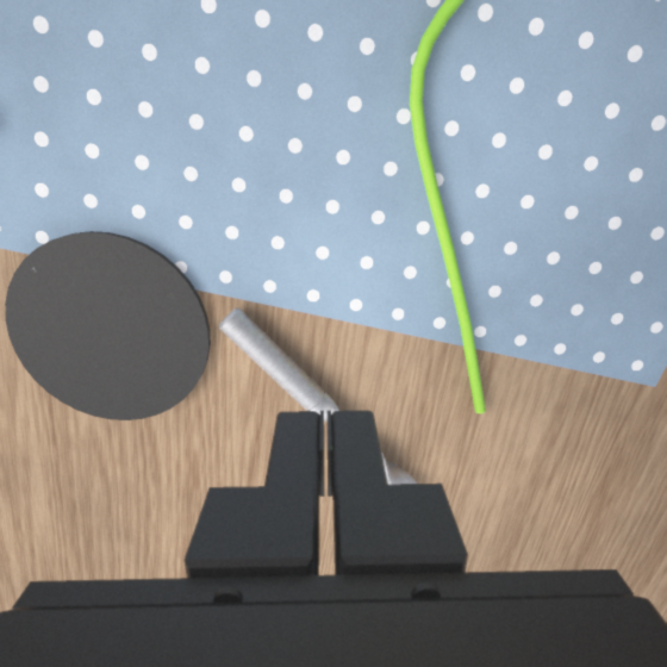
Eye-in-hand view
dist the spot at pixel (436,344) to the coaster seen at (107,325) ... 152 mm
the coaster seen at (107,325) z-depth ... 201 mm
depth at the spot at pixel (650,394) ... 220 mm
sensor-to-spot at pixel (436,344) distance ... 210 mm
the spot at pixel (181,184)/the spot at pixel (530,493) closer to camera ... the spot at pixel (181,184)
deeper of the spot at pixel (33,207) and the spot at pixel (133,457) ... the spot at pixel (133,457)
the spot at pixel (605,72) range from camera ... 170 mm
